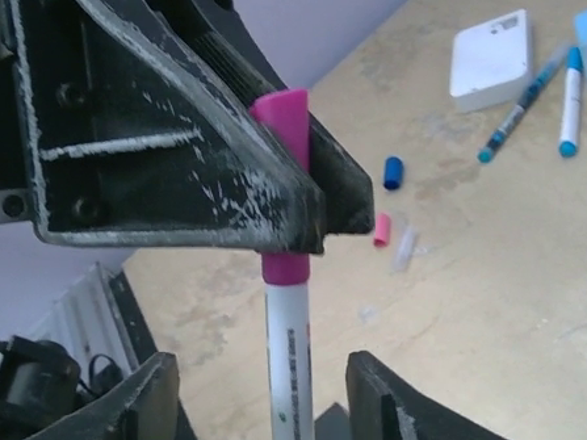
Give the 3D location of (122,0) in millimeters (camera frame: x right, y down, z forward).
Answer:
(-39, -50, 133)

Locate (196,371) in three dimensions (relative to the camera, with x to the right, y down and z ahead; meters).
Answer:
(-0.093, 0.144, 0.531)

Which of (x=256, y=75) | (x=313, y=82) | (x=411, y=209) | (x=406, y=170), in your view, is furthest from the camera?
(x=313, y=82)

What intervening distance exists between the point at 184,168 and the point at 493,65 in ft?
1.583

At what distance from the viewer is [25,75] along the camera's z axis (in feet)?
0.470

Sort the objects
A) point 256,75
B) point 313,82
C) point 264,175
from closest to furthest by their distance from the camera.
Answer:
1. point 264,175
2. point 256,75
3. point 313,82

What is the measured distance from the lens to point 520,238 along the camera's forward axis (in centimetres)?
43.6

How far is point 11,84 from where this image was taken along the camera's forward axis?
0.159 meters

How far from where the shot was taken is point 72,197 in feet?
0.495

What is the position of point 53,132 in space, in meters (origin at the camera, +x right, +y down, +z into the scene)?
(-0.062, -0.023, 0.147)

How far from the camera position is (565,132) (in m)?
0.465

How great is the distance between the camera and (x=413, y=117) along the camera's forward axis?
1.952 feet

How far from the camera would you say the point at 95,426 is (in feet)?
0.279

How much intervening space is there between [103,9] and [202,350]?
1.482ft

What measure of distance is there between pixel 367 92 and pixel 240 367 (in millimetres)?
345

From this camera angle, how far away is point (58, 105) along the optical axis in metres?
0.147

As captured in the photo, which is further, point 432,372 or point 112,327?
point 112,327

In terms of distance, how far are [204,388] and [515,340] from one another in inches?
10.78

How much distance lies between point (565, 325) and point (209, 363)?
30.6 centimetres

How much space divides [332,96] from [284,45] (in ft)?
0.301

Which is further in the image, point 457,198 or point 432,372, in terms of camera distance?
point 457,198

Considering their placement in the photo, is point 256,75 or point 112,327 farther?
point 112,327

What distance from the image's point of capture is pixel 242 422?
0.463 meters
